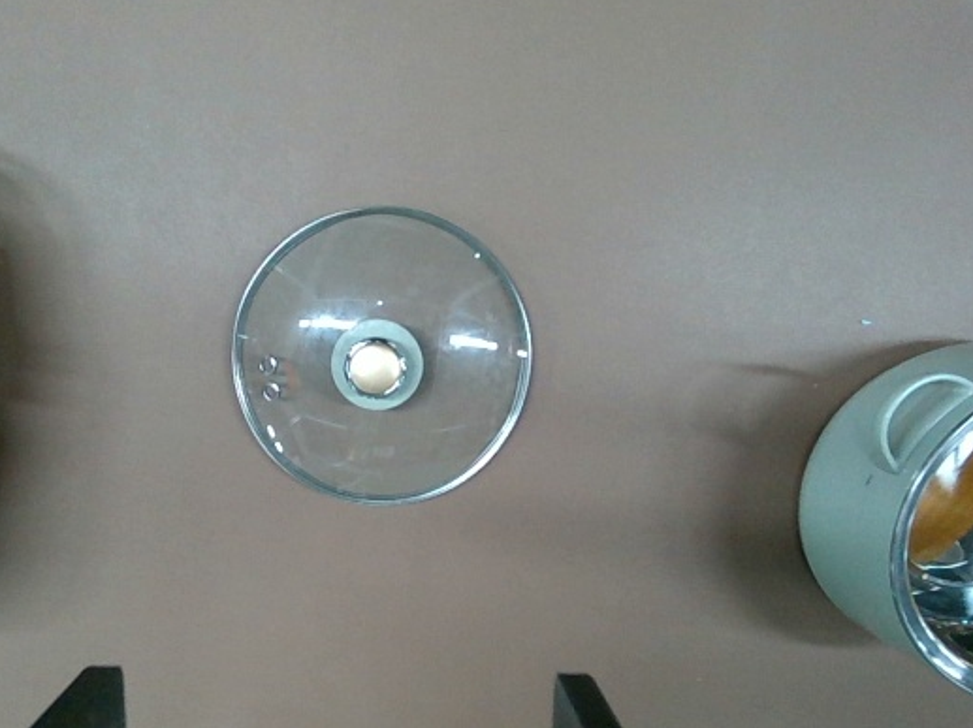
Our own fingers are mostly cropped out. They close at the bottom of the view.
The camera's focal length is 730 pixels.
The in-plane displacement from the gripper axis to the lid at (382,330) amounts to 0.7 cm to the right and 10.8 cm up.
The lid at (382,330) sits 41.4 cm from the gripper's fingertips.
